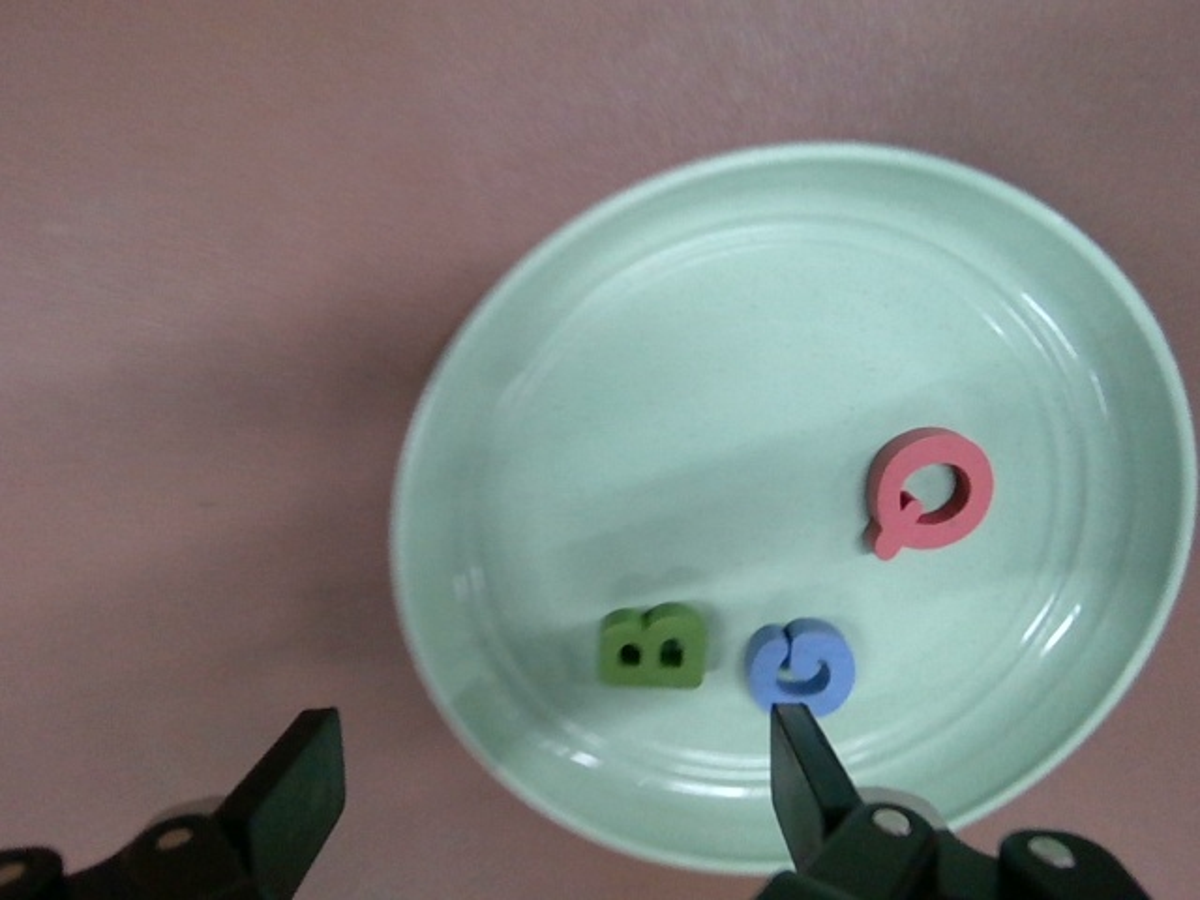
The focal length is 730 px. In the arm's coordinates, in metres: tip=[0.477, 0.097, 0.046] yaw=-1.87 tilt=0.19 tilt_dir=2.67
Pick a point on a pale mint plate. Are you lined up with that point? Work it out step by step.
Pale mint plate: at (563, 469)
Where the gripper would land: (571, 607)
Error right in the image ≈ -0.001 m
Error up in the image ≈ 0.043 m
Image right, in the arm's axes = (cos(yaw), sin(yaw)) = (cos(-1.87), sin(-1.87)) = (-0.295, -0.956)
Image up, in the arm's axes = (-sin(yaw), cos(yaw)) = (0.956, -0.295)
Move = error right × image right + error up × image up = -0.001 × (-0.295, -0.956) + 0.043 × (0.956, -0.295) = (0.041, -0.012) m
Goal = tip + move = (0.477, 0.097) + (0.041, -0.012) = (0.518, 0.085) m
Distance to move = √(0.041² + (-0.012)²) = 0.043 m
Lined up (within 0.02 m)? 0.043 ≥ 0.02, so no
